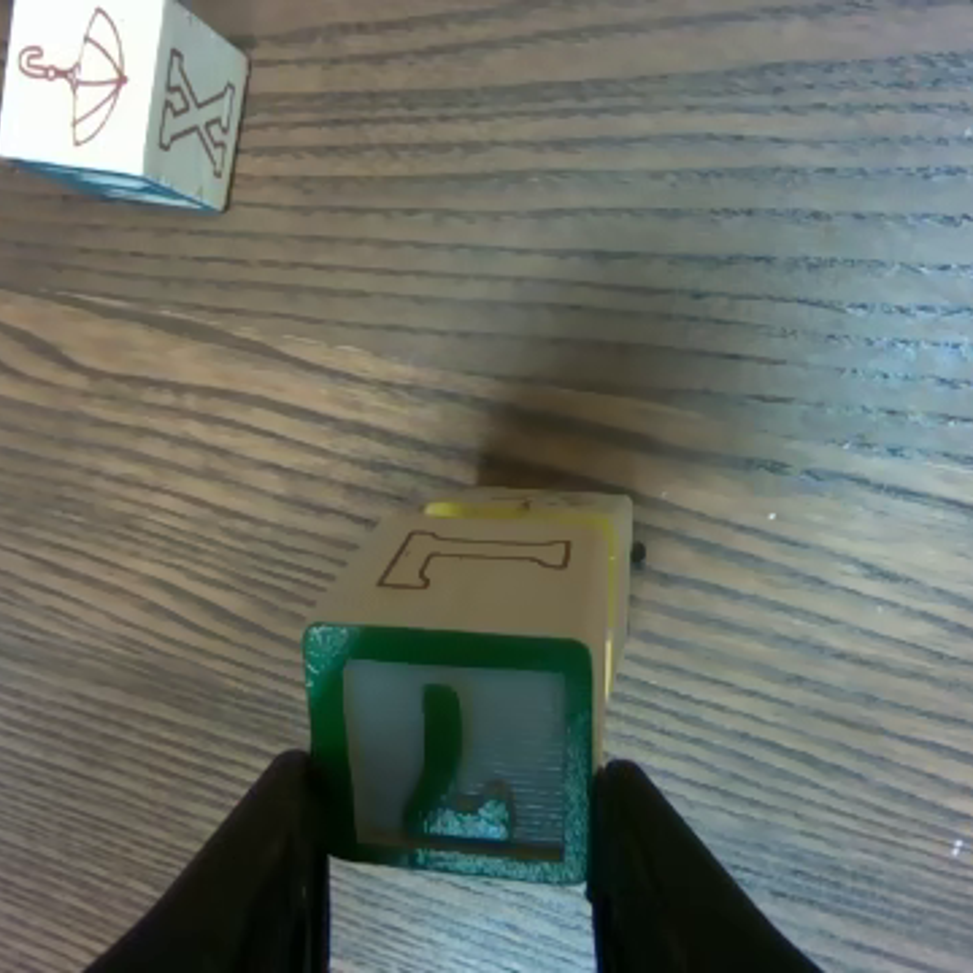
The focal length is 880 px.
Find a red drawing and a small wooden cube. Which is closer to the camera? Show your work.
Red drawing: pixel (198, 117), depth ≈ 15.7 cm
Small wooden cube: pixel (468, 625), depth ≈ 8.8 cm
Depths: 8.8 < 15.7
Closer: small wooden cube
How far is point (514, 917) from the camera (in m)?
0.170
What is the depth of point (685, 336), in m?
0.155
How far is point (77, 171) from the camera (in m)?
0.154
